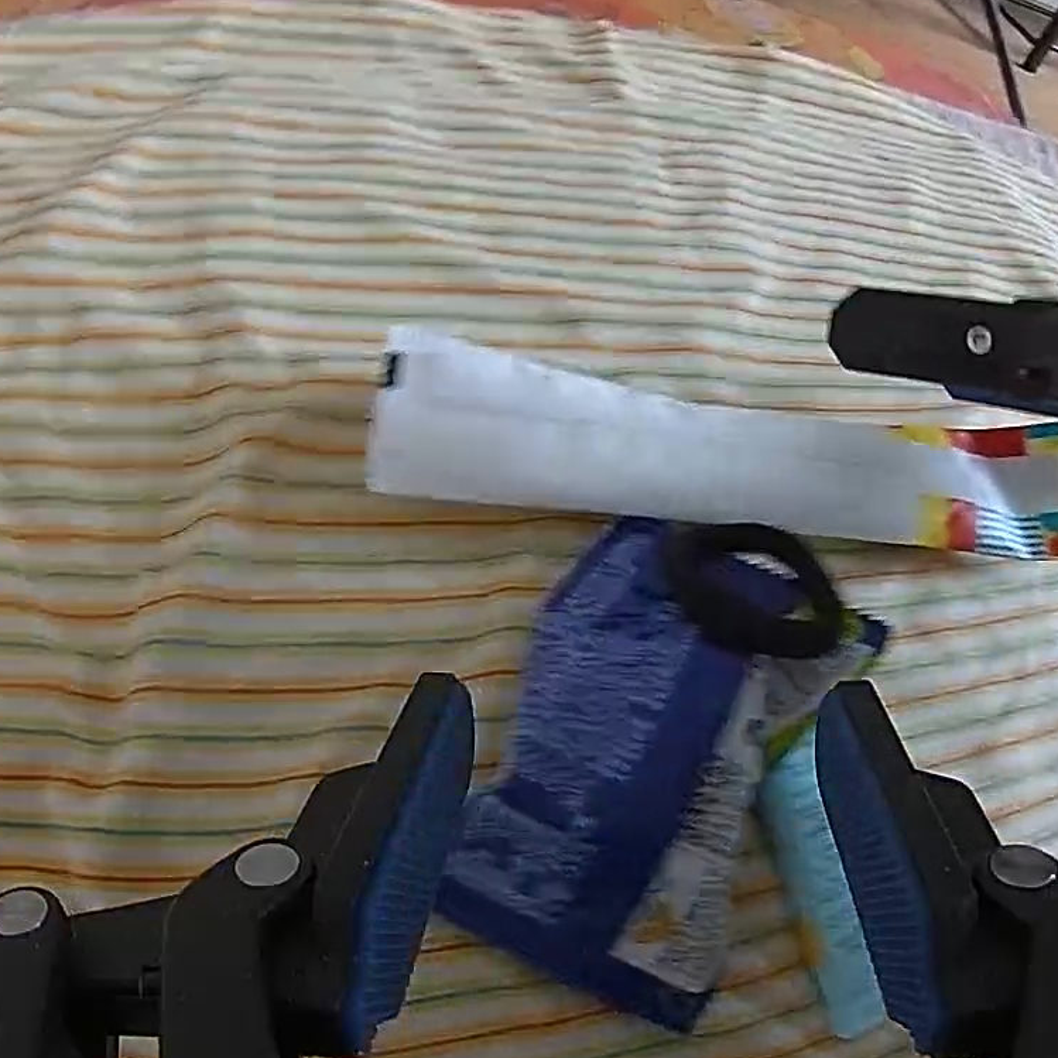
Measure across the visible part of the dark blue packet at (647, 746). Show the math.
Physical size ≈ 4.8 cm
Endpoints: (520, 684), (756, 799)
Size in pixels = sqrt((756 - 520)^2 + (799 - 684)^2) = 263 px
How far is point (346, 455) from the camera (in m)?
0.184
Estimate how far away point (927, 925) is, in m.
0.070
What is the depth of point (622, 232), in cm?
26.0
